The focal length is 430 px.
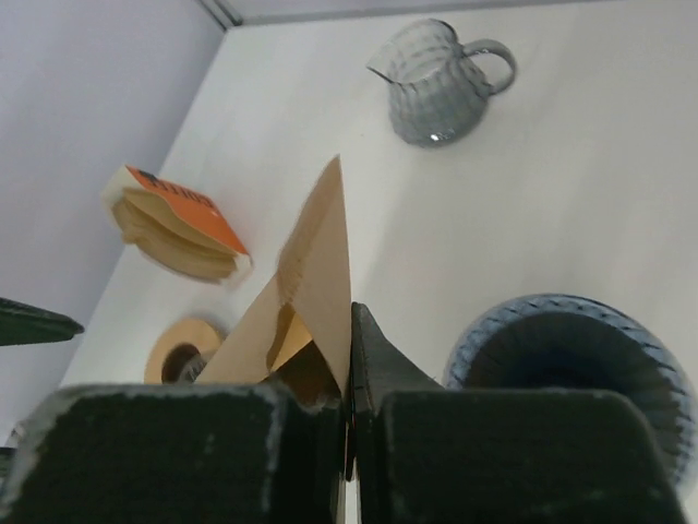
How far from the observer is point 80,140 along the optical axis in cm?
60.0

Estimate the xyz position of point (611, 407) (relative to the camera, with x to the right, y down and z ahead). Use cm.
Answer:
(2.1, 1.2, 3.4)

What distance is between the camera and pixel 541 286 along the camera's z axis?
0.373m

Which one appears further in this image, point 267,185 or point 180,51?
point 180,51

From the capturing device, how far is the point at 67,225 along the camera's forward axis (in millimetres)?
615

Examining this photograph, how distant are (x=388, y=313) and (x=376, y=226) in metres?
0.099

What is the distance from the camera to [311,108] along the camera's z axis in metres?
0.568

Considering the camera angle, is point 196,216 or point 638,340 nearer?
point 638,340

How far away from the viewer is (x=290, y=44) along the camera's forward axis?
62.9 cm

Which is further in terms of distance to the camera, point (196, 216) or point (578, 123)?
point (196, 216)

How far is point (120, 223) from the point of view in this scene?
49.7 cm

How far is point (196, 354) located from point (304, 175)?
251 mm

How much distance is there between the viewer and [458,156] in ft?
1.470

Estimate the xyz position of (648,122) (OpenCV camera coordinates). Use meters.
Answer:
(0.262, -0.127, 0.376)

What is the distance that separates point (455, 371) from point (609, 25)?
0.422 metres

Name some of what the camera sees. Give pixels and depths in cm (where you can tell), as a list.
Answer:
- filter (317,263)
- pack (176,224): 49.4 cm
- pitcher (436,82): 39.4 cm

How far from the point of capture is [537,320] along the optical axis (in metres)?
0.198

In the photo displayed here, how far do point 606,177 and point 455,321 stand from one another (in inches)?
7.34
